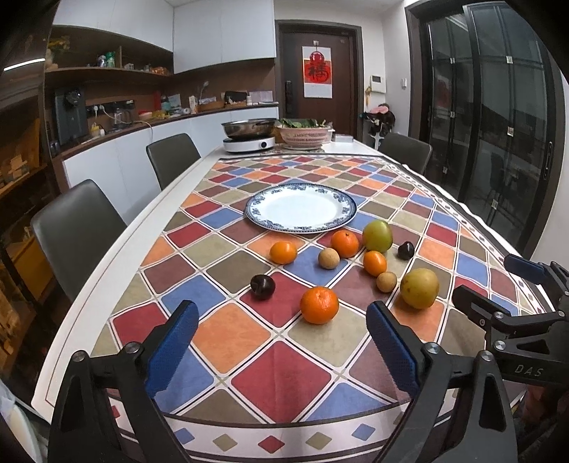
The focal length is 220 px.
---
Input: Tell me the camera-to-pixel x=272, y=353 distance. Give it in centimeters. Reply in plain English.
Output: Estimated at 19.4 cm.
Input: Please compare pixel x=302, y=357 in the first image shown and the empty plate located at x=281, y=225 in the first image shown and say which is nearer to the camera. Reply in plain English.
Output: The closer one is pixel x=302, y=357 in the first image shown.
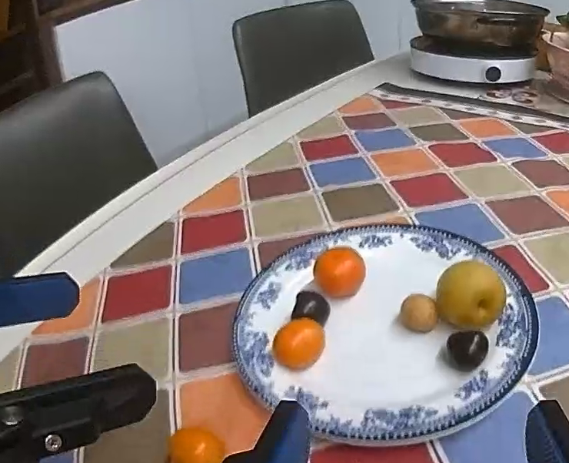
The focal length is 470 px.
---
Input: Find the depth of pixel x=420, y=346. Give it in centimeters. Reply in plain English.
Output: About 30.7 cm.
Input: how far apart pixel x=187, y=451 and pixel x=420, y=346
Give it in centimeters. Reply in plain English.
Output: I get 16.9 cm.
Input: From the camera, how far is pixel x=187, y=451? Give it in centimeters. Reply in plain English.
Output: Pixel x=187, y=451 sits about 24.5 cm away.
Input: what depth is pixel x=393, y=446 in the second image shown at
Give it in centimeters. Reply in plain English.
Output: Pixel x=393, y=446 in the second image shown sits about 25.0 cm away.
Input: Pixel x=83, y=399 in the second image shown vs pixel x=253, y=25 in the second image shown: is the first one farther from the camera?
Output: No
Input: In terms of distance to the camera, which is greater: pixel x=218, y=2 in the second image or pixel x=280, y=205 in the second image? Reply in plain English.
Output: Pixel x=218, y=2 in the second image is the farther one.
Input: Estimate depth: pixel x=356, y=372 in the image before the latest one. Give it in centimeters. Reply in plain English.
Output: 16.9 cm or so.
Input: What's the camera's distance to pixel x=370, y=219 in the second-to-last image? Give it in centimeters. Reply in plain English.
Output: It's roughly 39.6 cm from the lens.
